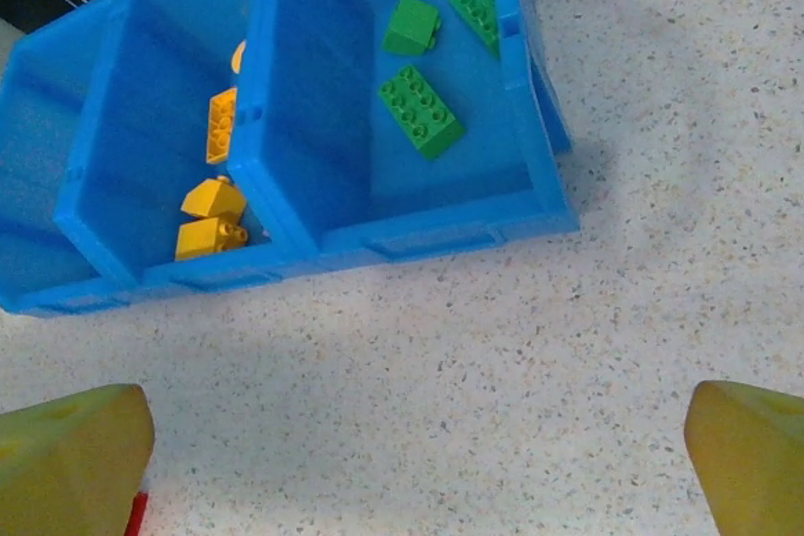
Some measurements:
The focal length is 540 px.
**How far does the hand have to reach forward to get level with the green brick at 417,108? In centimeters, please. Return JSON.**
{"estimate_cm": 28}

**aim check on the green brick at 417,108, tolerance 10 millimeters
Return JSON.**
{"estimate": false}

